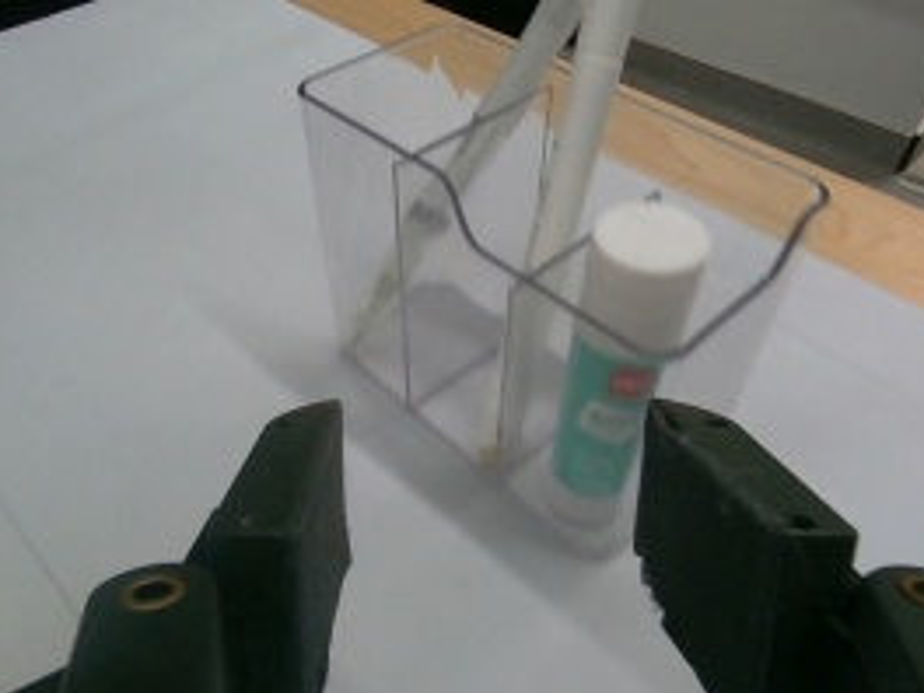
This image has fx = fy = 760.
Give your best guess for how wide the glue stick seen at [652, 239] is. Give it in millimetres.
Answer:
21 millimetres
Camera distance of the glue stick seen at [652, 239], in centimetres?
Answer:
18.8 centimetres
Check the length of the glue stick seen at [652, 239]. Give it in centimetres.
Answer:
9.3 centimetres
